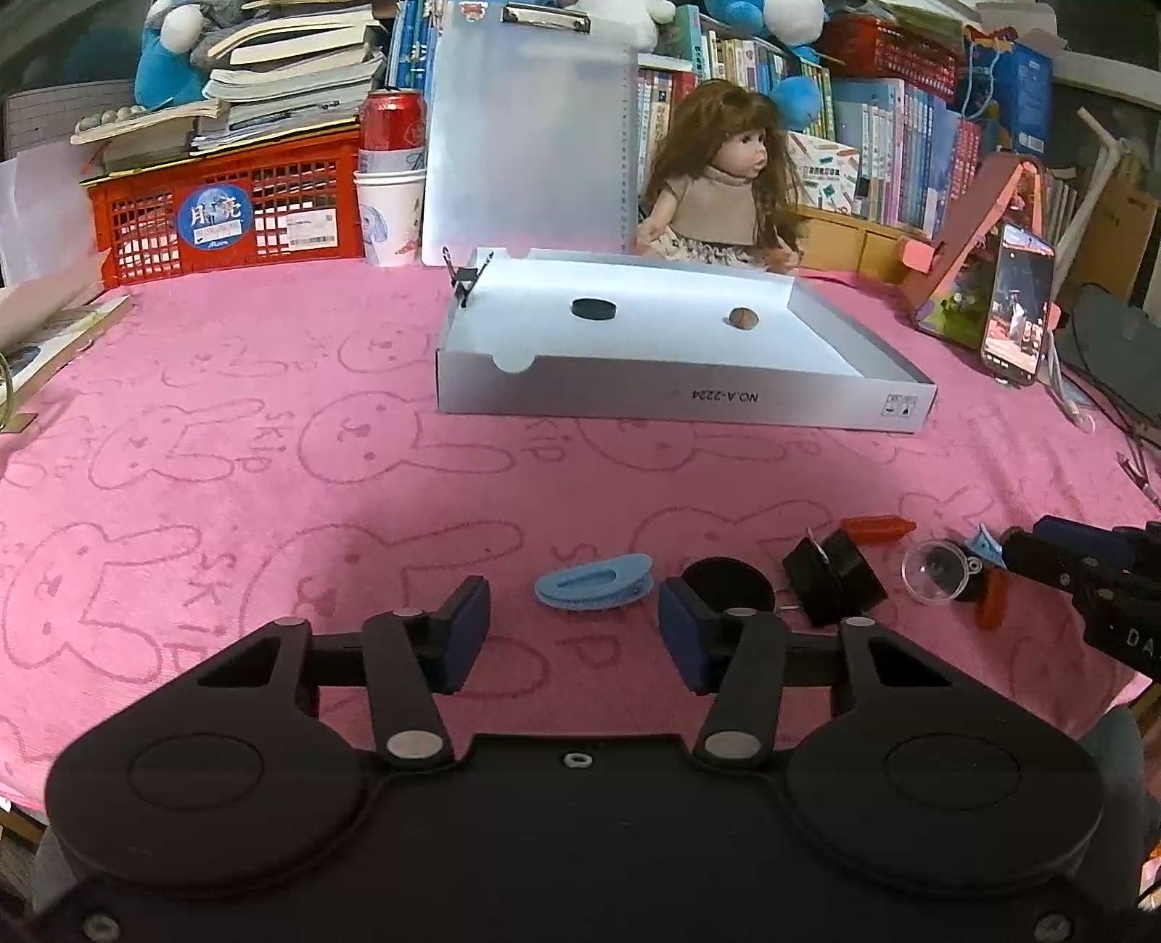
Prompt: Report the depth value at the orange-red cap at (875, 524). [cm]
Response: 22 cm or so.

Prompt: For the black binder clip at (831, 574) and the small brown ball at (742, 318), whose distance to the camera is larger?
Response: It's the small brown ball.

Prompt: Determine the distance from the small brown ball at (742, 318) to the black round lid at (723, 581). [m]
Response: roughly 0.29 m

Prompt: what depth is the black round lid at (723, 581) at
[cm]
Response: 18 cm, roughly.

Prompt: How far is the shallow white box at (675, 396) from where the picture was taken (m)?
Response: Estimated at 0.28 m.

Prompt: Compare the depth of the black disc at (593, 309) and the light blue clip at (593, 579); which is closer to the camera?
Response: The light blue clip sits closer.

